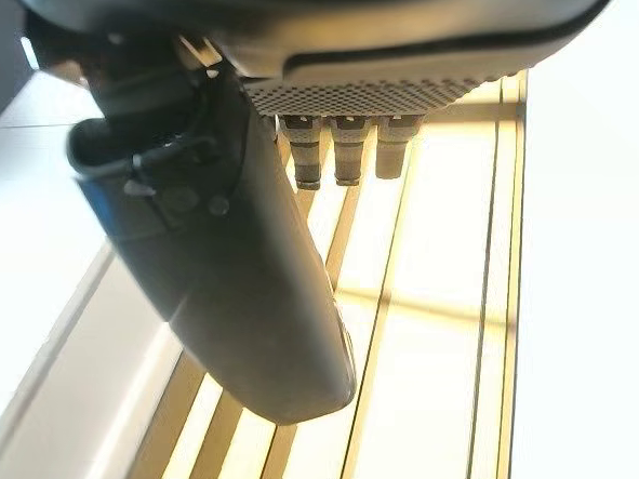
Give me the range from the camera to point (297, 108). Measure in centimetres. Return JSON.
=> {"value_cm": 8.5}
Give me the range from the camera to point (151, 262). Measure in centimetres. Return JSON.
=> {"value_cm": 6.4}
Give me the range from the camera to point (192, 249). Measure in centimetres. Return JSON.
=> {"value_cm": 6.2}
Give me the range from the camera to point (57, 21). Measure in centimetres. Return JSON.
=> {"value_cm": 4.8}
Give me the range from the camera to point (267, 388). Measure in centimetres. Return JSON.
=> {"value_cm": 8.5}
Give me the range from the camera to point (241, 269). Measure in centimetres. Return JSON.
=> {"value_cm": 6.5}
